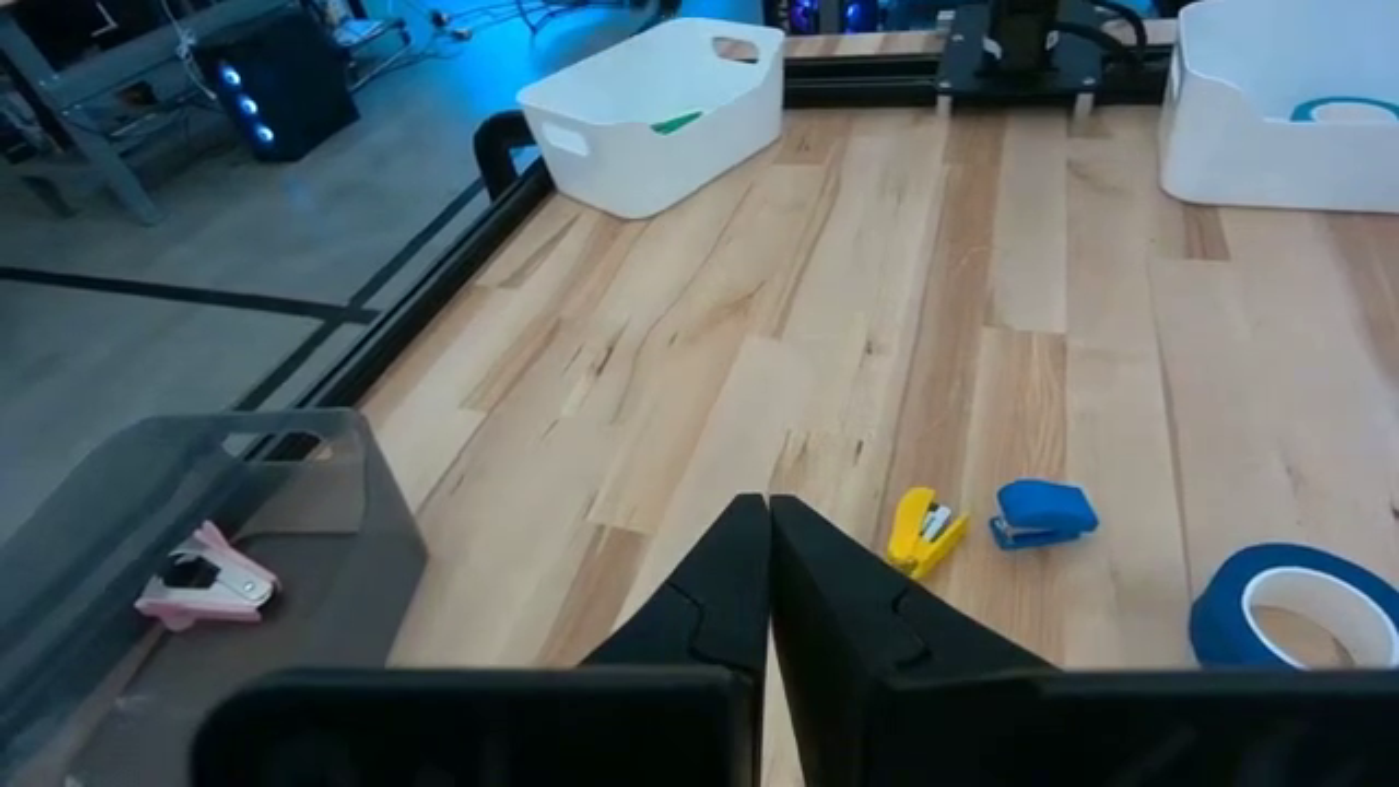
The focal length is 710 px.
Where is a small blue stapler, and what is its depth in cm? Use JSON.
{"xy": [1045, 517], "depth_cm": 28.6}
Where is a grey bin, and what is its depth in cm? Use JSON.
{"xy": [114, 685], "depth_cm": 31.3}
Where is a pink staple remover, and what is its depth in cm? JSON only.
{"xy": [210, 586], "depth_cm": 32.5}
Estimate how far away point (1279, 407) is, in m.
0.331
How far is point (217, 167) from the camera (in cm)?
314.8
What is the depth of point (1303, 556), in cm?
25.3
